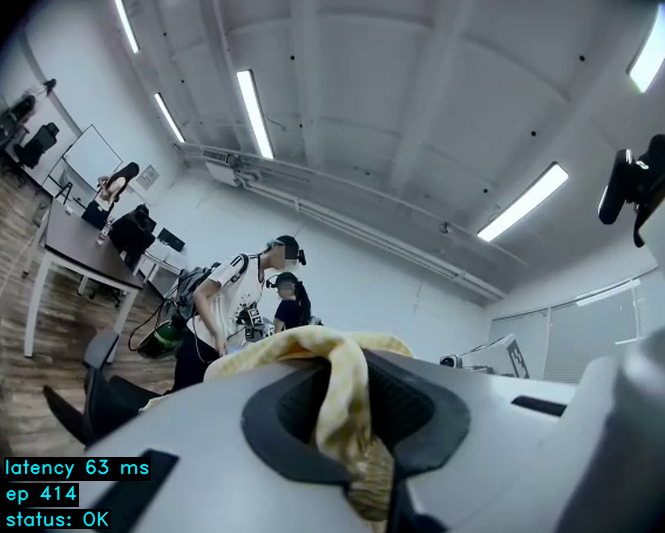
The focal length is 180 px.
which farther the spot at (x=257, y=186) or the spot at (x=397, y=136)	spot at (x=257, y=186)
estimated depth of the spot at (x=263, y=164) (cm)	305
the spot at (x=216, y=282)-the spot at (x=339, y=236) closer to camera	spot at (x=216, y=282)
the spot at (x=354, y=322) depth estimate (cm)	256
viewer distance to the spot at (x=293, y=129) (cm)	244
